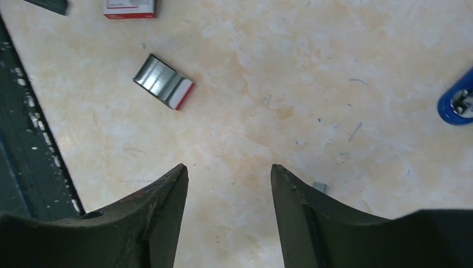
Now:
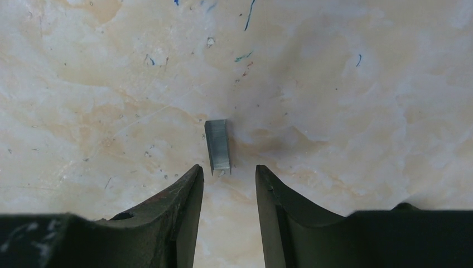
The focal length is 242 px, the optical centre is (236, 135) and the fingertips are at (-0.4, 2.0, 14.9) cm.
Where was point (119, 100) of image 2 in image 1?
[270, 156]
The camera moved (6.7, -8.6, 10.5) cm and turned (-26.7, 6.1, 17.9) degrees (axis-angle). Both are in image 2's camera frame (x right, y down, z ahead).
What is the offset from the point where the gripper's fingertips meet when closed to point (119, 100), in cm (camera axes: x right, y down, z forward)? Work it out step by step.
Match in image 1: (270, 156)
Lens distortion: small
Without the rotation = (270, 156) rotated by (26.7, -6.1, -17.9) degrees = (232, 32)
Shift in x = 232 - 119 = 113 px
Pixels from centre = 232 - 236 = -4 px
Depth = (focal length * move right - pixels from centre * move ahead) / shift = (242 * 6.7 - (-4) * 10.5) / 113 = (1621.4 - (-42)) / 113 = 1663.4 / 113 = 14.7 cm
Right of the camera = (x - centre x) * depth / focal length = (119 - 236) * 14.7 / 242 = -7.1 cm
Down from the camera = (y - centre y) * depth / focal length = (100 - 135) * 14.7 / 242 = -2.1 cm
From the fingertips = (right, down, depth) - fingertips = (-7.1, -2.1, 14.7) - (-0.4, 2.0, 14.9) = (-6.7, -4.1, -0.2) cm
Would the fingertips close on that exact spot? no
